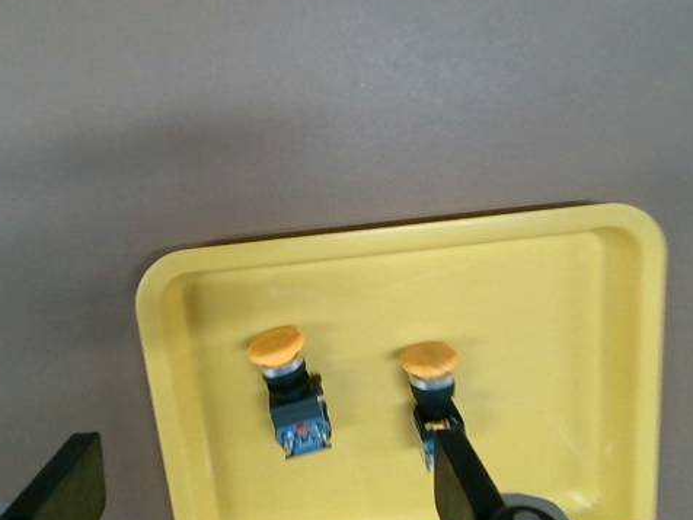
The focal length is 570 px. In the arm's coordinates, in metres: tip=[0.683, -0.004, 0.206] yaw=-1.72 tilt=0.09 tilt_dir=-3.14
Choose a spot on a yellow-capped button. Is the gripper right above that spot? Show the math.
Yellow-capped button: at (275, 348)
Where the gripper would land: (281, 261)
Gap right in the picture ≈ -0.004 m
Gap up in the picture ≈ -0.051 m
Picture right, in the arm's axes = (cos(yaw), sin(yaw)) = (cos(-1.72), sin(-1.72)) = (-0.149, -0.989)
Picture up, in the arm's axes = (-sin(yaw), cos(yaw)) = (0.989, -0.149)
Move = gap right · picture right + gap up · picture up = -0.004 · (-0.149, -0.989) + (-0.051) · (0.989, -0.149) = (-0.050, 0.012) m
New position = tip + move = (0.683, -0.004) + (-0.050, 0.012) = (0.633, 0.008) m
Distance to move = √((-0.050)² + 0.012²) = 0.051 m
Lined up (within 0.02 m)? 0.051 ≥ 0.02, so no
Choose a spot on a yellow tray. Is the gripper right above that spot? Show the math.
Yellow tray: at (546, 297)
Where the gripper would land: (281, 261)
Gap right in the picture ≈ 0.179 m
Gap up in the picture ≈ -0.030 m
Picture right, in the arm's axes = (cos(yaw), sin(yaw)) = (cos(-1.72), sin(-1.72)) = (-0.149, -0.989)
Picture up, in the arm's axes = (-sin(yaw), cos(yaw)) = (0.989, -0.149)
Move = gap right · picture right + gap up · picture up = 0.179 · (-0.149, -0.989) + (-0.030) · (0.989, -0.149) = (-0.056, -0.173) m
New position = tip + move = (0.683, -0.004) + (-0.056, -0.173) = (0.627, -0.177) m
Distance to move = √((-0.056)² + (-0.173)²) = 0.182 m
Lined up (within 0.02 m)? 0.182 ≥ 0.02, so no
